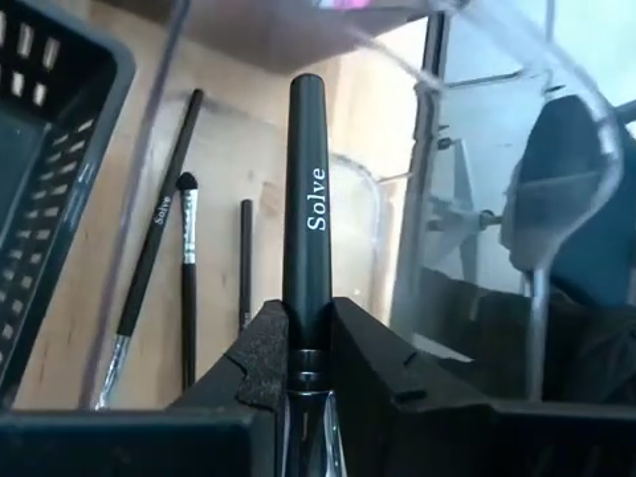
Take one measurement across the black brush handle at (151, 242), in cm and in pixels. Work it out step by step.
Physical size ≈ 11.0 cm
Endpoints: (123, 336), (198, 90)
Size in pixels = √((198 − 123)² + (336 − 90)²) = 257 px
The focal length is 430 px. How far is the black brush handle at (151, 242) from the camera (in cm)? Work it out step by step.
Distance = focal length × physical size / size in pixels = 430 × 11.0 / 257 = 18.4 cm
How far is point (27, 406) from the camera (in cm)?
15.5
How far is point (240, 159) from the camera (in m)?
0.201
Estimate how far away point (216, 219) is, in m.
0.195
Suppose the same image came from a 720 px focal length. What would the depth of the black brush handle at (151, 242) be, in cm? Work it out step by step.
Distance = focal length × physical size / size in pixels = 720 × 11.0 / 257 = 30.8 cm
